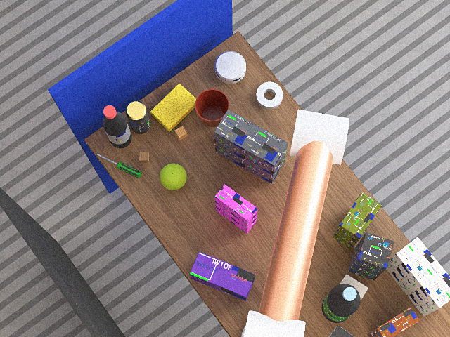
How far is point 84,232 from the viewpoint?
3.252m

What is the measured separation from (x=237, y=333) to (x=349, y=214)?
42.3 cm

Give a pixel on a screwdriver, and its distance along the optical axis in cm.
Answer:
(124, 168), 248.9 cm

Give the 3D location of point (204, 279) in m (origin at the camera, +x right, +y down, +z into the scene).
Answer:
(-0.050, 0.277, 2.341)

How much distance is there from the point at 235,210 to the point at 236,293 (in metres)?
0.210

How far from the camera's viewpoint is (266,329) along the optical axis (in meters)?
1.768

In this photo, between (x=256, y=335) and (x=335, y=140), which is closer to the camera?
(x=256, y=335)

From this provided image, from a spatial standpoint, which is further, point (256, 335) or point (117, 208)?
point (117, 208)

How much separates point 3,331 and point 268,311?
1.624 m

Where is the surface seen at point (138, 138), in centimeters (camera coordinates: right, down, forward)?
(-23.1, -8.0, 252.8)

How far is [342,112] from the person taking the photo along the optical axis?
334.8cm

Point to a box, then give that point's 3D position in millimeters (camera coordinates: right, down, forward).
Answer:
(249, 147), at (61, -53, 2315)

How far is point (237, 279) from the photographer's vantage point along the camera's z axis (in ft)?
7.679

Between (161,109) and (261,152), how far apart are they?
351 mm

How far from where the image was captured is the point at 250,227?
242.9 centimetres

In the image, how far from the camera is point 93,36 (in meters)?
3.434

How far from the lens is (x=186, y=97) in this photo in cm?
252.0

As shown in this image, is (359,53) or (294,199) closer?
(294,199)

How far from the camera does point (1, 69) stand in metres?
3.407
